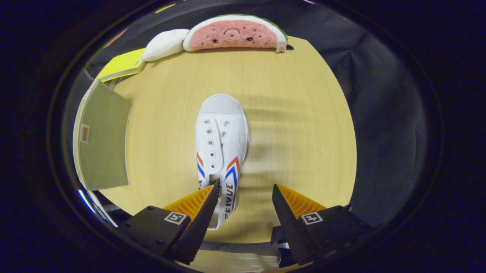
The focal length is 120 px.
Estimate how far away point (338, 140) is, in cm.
21.2
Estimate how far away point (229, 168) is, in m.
0.167
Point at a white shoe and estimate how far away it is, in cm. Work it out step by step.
Position in the image: (221, 146)
Edge pixels: (196, 162), (242, 162)
Size in the image = 242 - 196 = 46 px
Actual size: about 6.6 cm
Depth = focal length * actual size / size in the image = 120 * 6.6 / 46 = 17.2 cm
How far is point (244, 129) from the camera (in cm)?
18.4
